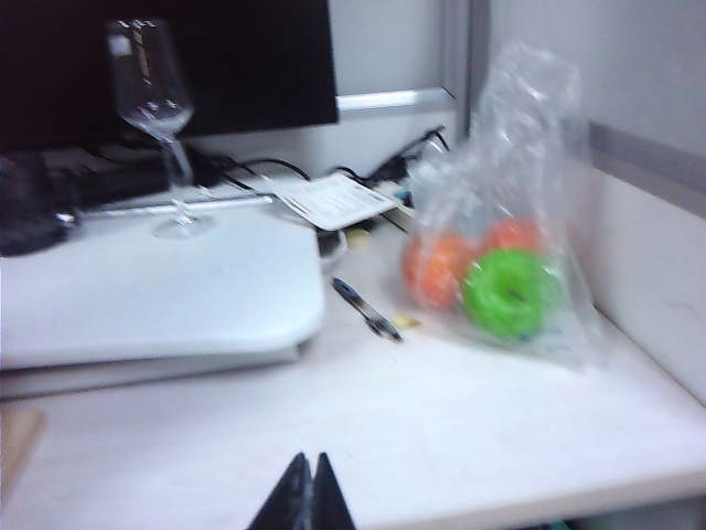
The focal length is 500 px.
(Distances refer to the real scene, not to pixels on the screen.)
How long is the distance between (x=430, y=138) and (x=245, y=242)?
36.9cm

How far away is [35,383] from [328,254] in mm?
304

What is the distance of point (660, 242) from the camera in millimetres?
391

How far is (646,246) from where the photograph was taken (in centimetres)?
40.8

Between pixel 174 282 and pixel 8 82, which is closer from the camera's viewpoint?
pixel 174 282

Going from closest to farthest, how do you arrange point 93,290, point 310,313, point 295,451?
point 295,451 < point 310,313 < point 93,290

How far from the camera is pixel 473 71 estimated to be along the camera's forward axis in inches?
28.47

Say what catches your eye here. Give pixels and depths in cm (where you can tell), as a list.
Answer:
- pen [368, 310]: 50.5 cm
- wine glass [154, 98]

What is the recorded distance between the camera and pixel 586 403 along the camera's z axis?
1.227 ft

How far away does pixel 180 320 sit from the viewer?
0.406 m

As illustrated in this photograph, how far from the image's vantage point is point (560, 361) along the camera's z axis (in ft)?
1.375

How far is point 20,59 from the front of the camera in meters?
0.610

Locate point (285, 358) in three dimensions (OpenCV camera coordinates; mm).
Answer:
(-64, 82, 432)

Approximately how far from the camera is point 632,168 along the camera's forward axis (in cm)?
41.6

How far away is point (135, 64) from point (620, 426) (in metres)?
0.537

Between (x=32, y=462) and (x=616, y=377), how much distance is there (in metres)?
0.438

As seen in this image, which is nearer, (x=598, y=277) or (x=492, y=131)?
(x=492, y=131)

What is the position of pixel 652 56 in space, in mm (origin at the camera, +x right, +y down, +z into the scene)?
(221, -156, 380)
